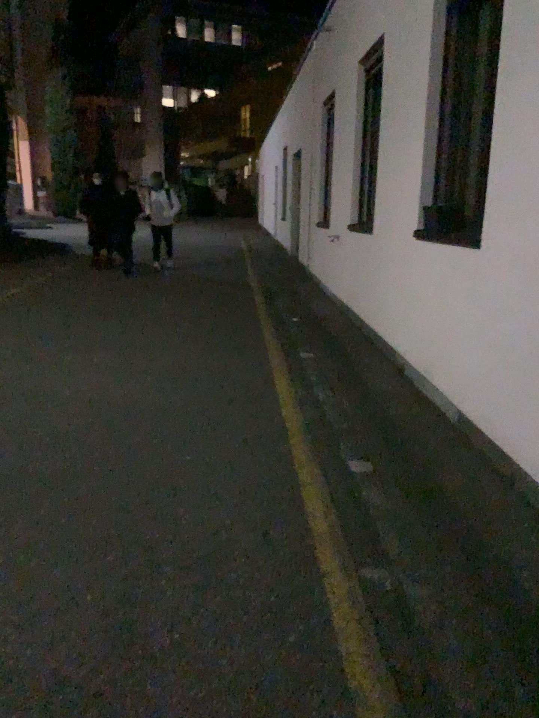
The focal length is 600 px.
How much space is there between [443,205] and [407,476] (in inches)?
84.4

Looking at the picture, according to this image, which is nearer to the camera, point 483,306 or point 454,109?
point 483,306

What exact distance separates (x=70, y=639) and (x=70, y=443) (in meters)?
1.58

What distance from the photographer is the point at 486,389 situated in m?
3.10

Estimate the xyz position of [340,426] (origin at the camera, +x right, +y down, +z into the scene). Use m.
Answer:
(0.44, 0.47, 3.75)

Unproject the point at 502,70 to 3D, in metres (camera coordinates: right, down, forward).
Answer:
(1.12, -1.34, 2.88)

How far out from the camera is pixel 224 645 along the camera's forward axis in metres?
1.92

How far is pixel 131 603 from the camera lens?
2.10 metres

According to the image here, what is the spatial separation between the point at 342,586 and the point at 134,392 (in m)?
2.43

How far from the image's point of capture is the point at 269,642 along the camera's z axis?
6.38 feet

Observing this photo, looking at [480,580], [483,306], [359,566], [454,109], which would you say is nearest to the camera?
[480,580]

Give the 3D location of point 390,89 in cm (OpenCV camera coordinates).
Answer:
(96, -205, 473)

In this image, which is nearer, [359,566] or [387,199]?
[359,566]

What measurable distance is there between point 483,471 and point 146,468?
5.65 ft

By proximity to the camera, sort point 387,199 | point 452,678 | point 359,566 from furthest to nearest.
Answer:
point 387,199
point 359,566
point 452,678

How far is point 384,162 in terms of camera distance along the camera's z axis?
192 inches

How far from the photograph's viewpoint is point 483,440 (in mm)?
3170

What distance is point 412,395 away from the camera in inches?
165

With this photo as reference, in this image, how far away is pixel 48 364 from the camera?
477 centimetres

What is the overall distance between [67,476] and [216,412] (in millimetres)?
1218

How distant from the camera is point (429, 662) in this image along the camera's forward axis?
6.18 ft

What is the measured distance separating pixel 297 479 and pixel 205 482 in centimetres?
47

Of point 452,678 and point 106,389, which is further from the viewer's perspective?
point 106,389
